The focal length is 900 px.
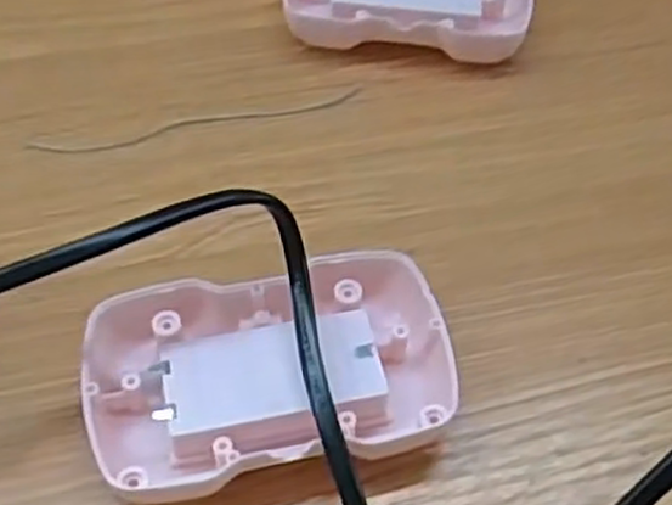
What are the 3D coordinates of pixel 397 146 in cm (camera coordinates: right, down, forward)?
(2.0, -3.4, 29.2)

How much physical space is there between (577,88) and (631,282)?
8.4 cm

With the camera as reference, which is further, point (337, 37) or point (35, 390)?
point (337, 37)

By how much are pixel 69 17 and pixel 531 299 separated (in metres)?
0.192

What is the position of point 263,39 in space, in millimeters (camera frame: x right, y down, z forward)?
(-26, -76, 321)

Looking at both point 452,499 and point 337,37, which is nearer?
point 452,499

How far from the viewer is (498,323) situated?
0.253m

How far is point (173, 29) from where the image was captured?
1.054 feet

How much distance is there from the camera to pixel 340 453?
0.209m

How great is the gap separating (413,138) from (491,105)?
0.033 meters

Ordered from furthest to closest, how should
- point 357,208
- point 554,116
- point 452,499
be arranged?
1. point 554,116
2. point 357,208
3. point 452,499

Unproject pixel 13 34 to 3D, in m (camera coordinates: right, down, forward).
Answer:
(-0.112, -0.076, 0.319)

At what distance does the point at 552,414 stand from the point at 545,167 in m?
0.087

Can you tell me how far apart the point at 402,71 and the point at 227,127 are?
2.61 inches

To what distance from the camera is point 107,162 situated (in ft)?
0.926

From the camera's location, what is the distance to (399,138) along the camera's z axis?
0.968 ft

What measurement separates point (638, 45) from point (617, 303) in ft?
0.395

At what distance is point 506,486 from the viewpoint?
22.5 cm

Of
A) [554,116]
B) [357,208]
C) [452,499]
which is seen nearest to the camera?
[452,499]

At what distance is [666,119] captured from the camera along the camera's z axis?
30.4 centimetres

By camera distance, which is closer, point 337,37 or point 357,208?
point 357,208

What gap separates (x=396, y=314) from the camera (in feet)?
0.807

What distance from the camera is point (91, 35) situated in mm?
317
